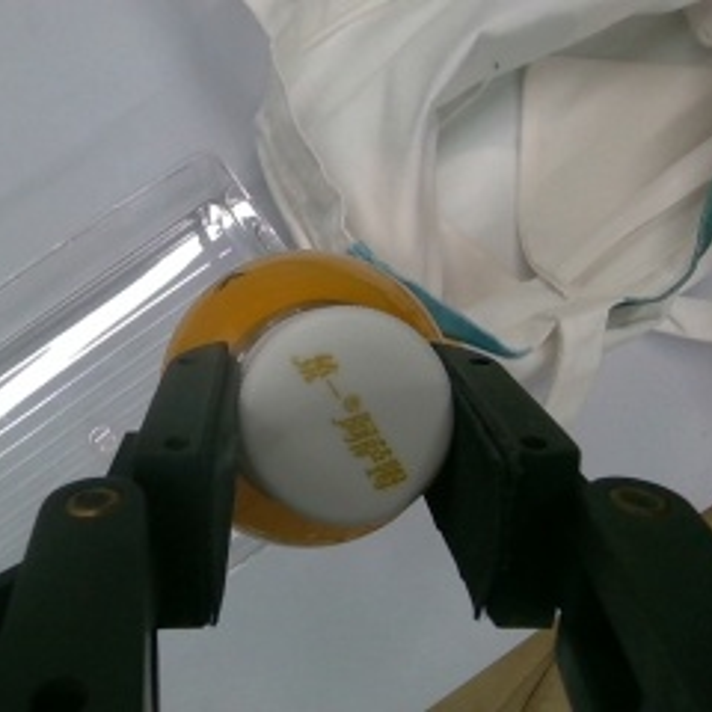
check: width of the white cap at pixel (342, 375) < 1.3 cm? Nope.
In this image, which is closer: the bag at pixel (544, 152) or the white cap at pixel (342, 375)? white cap
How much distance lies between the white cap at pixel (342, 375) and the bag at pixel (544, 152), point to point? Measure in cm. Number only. 32.3
